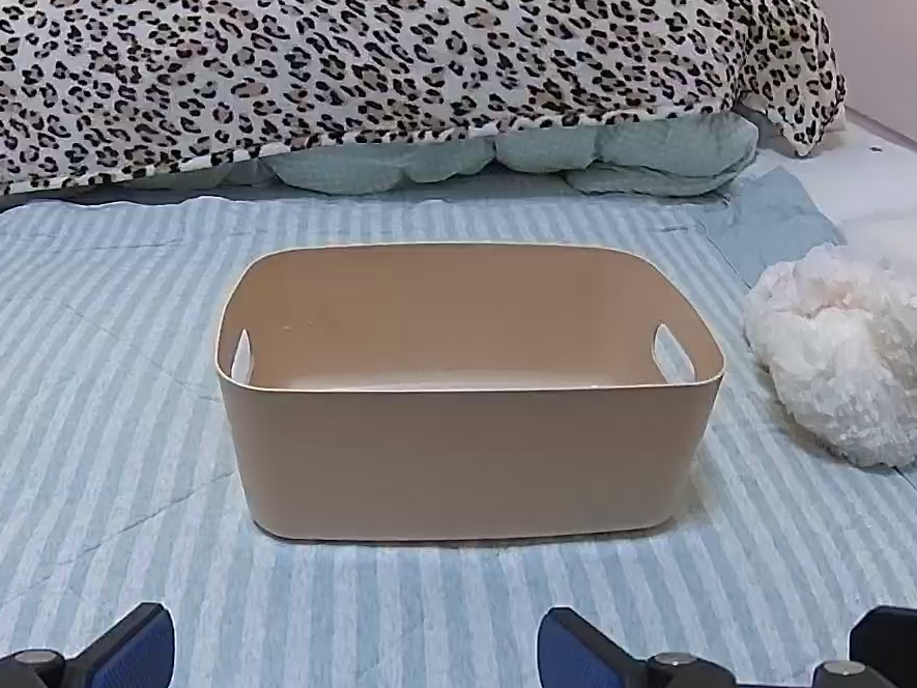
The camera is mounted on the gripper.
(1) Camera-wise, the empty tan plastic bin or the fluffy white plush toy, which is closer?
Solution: the empty tan plastic bin
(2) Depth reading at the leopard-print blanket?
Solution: 0.838m
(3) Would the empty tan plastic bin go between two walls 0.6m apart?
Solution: yes
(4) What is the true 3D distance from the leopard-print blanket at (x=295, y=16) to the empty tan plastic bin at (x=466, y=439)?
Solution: 0.678m
